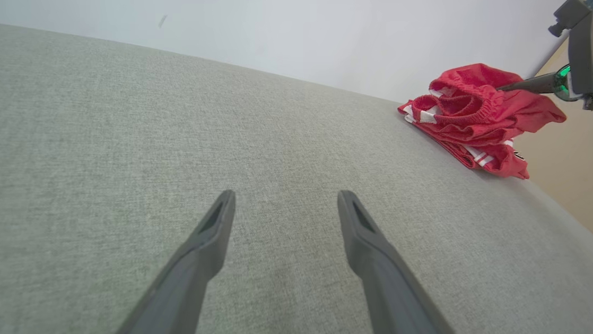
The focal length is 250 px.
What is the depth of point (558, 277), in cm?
24.3
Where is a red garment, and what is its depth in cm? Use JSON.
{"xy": [471, 116], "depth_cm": 31.3}
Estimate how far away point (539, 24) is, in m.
0.73
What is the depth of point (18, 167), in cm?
11.6
